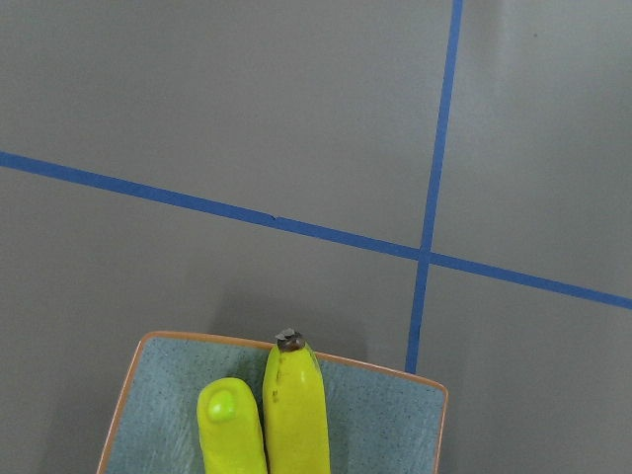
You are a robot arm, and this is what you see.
Which is the more faraway one, the point at column 201, row 391 or the point at column 515, row 142? Answer: the point at column 515, row 142
Based on this photo, what's the distance between the point at column 424, row 280 and the point at column 303, row 20? In cm, please. Answer: 24.7cm
distance the point at column 222, row 250 and the point at column 201, row 391
In cm, please. Answer: 12.1cm
the point at column 424, row 280 vs the point at column 111, row 369, which is further away Answer: the point at column 424, row 280
Give me the depth of the point at column 303, row 20. In cm, please. Answer: 39.4cm
